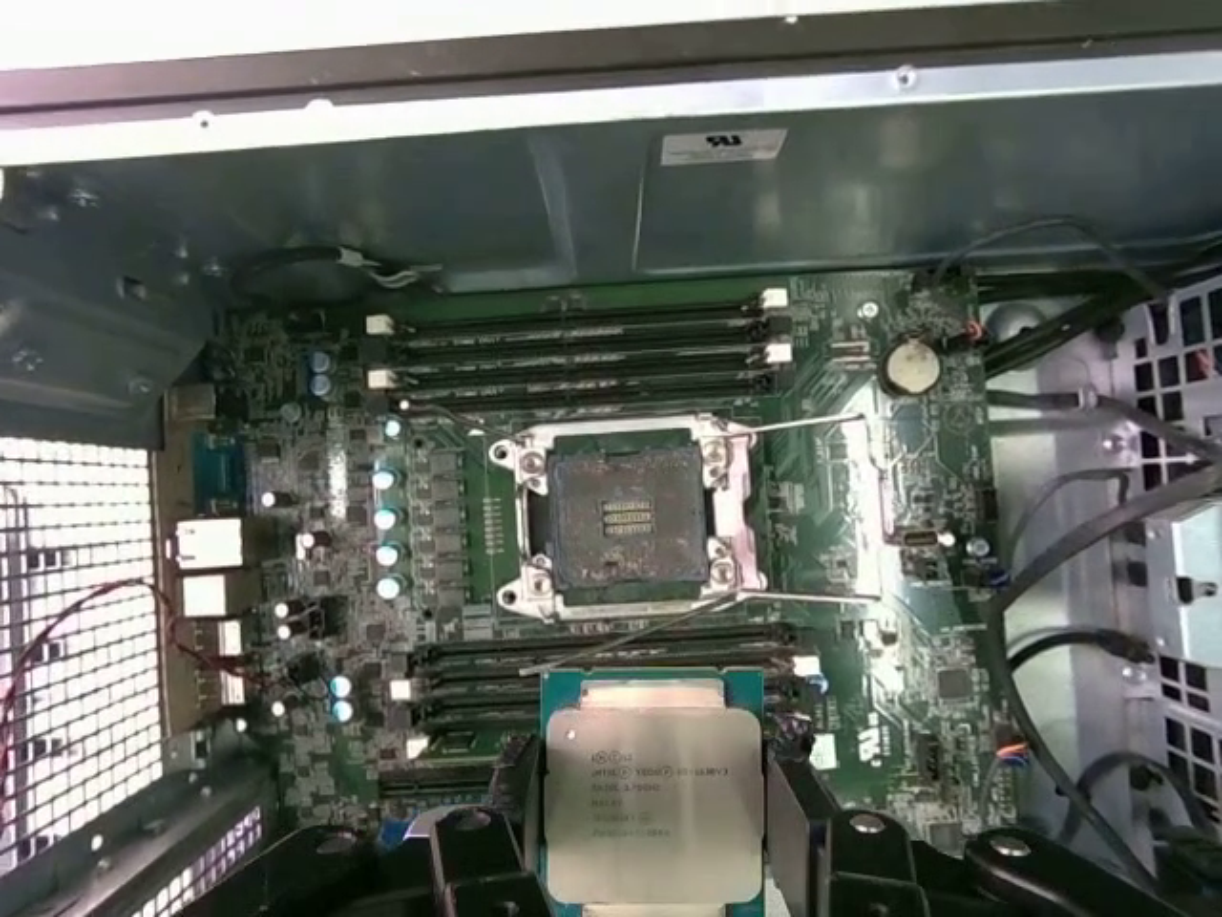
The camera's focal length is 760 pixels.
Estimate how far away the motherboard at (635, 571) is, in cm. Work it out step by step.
True size ≈ 28.8 cm
Opposite edges: (259, 585), (996, 558)
Size in pixels = √((996 − 259)² + (585 − 558)²) = 737 px
Distance from the camera = focal length × true size / size in pixels = 760 × 28.8 / 737 = 29.7 cm
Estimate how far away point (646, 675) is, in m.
0.159
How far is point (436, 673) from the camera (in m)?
0.289
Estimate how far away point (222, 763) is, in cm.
27.8
